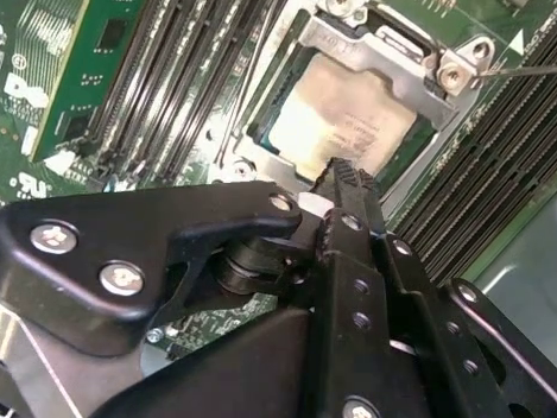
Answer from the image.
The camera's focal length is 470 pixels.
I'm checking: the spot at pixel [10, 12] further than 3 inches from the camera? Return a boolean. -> True
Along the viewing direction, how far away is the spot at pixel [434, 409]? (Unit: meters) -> Its depth is about 0.077 meters.
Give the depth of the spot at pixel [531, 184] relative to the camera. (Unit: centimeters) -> 17.9 centimeters or so.
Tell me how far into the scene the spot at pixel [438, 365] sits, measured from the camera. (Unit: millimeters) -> Maybe 81 millimeters.
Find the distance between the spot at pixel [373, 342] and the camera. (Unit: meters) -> Approximately 0.077 meters.
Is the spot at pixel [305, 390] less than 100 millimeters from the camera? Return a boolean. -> True
